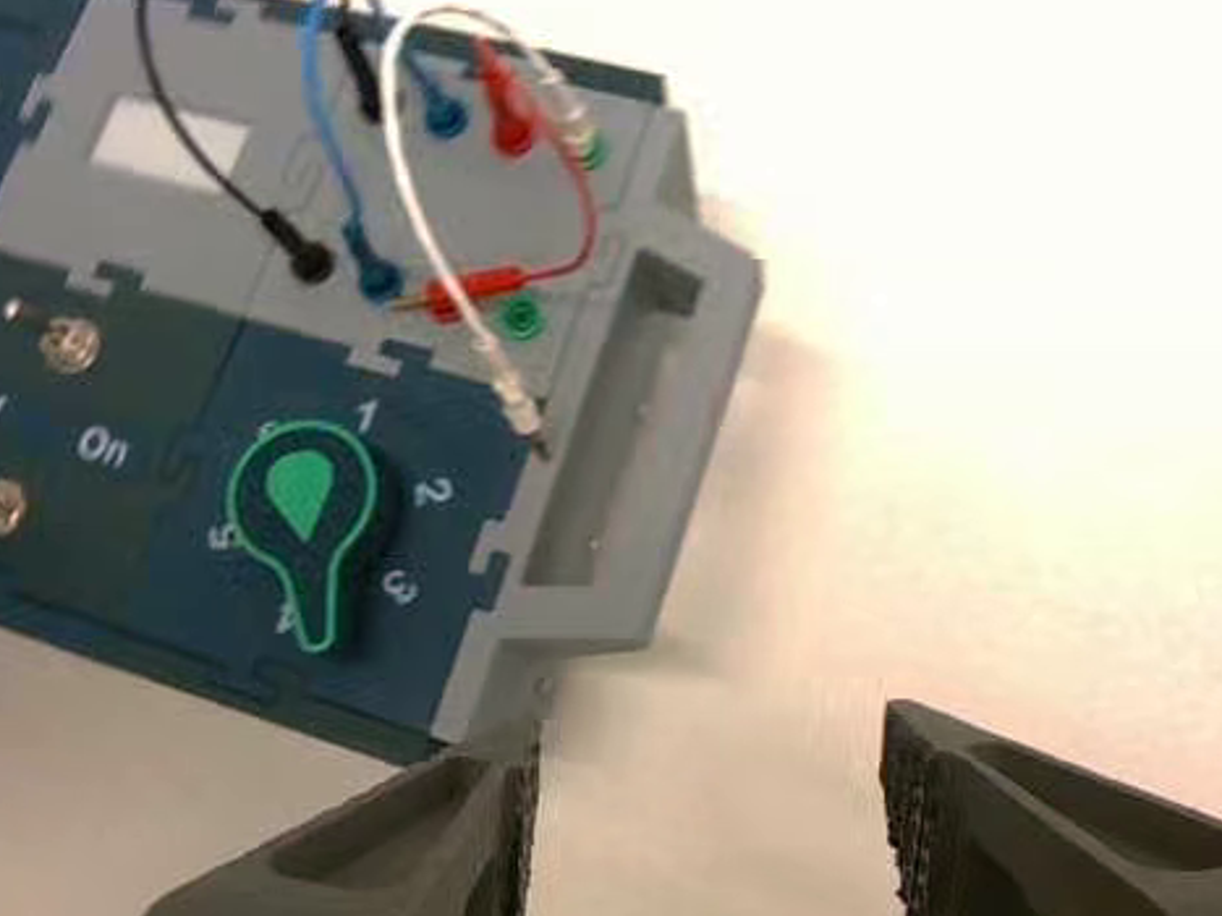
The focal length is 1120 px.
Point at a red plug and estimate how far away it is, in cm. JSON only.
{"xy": [506, 95], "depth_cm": 32.6}
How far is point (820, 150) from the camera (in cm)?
42.9
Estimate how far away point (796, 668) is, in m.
0.382
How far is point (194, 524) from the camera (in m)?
0.325
